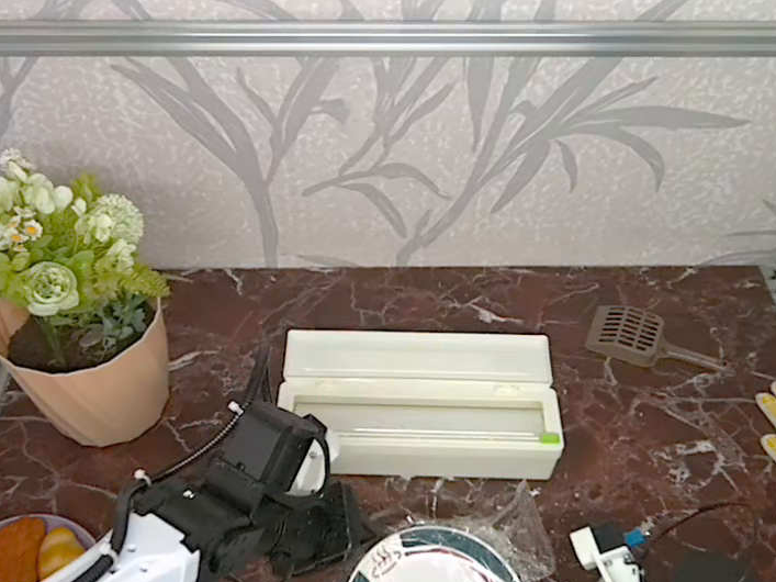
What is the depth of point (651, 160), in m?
1.13
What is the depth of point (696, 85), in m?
1.04
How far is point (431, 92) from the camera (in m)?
1.05
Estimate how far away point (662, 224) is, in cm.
122.3
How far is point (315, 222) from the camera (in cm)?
120.8
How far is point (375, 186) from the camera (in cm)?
115.6
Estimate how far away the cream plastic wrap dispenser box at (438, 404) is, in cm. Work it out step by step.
Edge pixels: (312, 404), (564, 404)
Real span: about 30.8 cm
Apparent span = 564 - 312 = 252 px
Focal length: about 810 px
Distance from the camera = focal length * real span / apparent span = 810 * 30.8 / 252 = 99.0 cm
